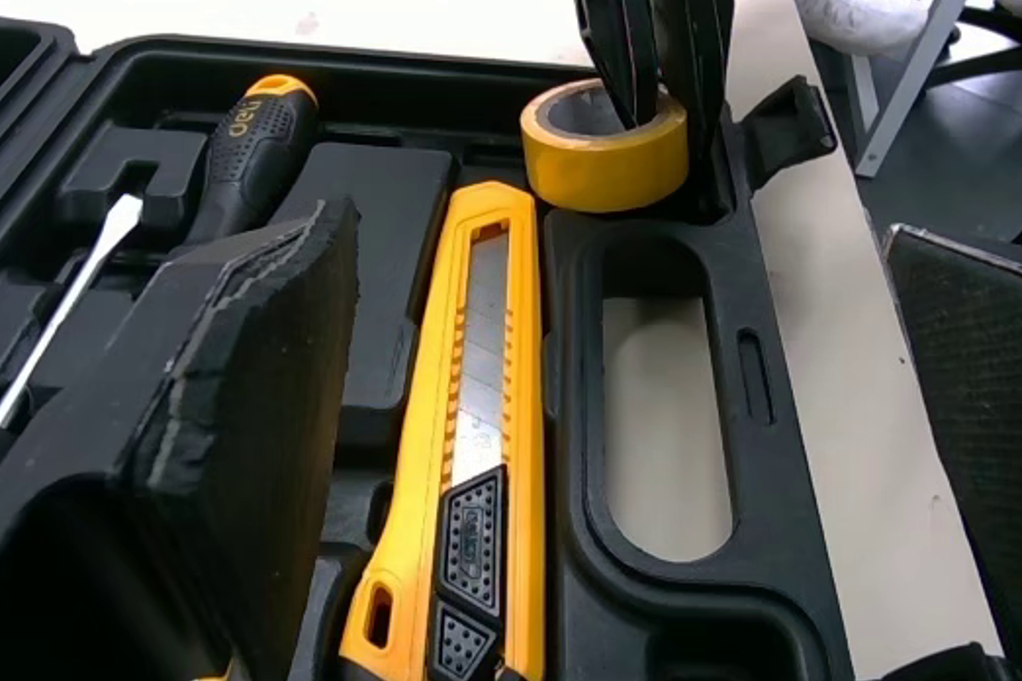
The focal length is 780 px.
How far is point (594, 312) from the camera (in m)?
0.173
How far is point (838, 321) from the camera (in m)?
0.197
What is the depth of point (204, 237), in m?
0.176
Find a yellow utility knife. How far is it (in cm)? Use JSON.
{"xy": [445, 617], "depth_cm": 12.8}
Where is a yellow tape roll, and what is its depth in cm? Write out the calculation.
Location: (588, 165)
Endpoints: (523, 146), (686, 146)
Size in pixels = 686 − 523 = 163 px
True size ≈ 4.1 cm
Depth = focal length × true size / size in pixels = 780 × 4.1 / 163 = 19.6 cm
